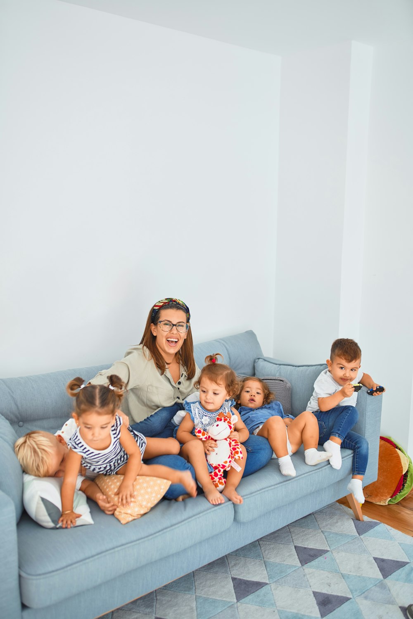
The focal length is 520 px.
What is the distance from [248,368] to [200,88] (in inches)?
67.7

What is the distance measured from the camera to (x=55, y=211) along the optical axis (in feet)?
8.65

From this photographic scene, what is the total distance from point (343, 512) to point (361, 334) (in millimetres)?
1145

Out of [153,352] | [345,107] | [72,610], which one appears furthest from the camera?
[345,107]

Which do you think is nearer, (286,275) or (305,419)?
(305,419)

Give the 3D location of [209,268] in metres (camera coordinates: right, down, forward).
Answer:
(0.02, -0.26, 3.33)

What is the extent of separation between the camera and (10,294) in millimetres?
2539

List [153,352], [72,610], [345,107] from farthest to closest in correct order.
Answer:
[345,107] > [153,352] > [72,610]

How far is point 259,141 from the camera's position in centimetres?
350

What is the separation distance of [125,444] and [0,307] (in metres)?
0.98

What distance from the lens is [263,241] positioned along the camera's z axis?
363 cm

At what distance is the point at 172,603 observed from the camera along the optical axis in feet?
6.82

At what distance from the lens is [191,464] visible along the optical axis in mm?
2215

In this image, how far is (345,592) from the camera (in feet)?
7.04

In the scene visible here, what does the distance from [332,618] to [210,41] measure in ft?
10.0

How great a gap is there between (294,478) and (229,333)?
1.34 metres

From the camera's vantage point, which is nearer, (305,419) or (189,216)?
(305,419)

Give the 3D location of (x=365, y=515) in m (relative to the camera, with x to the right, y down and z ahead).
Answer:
(0.85, 1.10, 2.79)

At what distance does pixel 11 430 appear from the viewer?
6.96 ft

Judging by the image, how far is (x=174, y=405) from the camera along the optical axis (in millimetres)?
2576

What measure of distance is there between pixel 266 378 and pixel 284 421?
329 mm

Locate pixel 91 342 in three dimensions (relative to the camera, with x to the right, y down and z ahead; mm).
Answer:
(-627, 178, 2848)

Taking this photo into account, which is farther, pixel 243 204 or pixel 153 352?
pixel 243 204
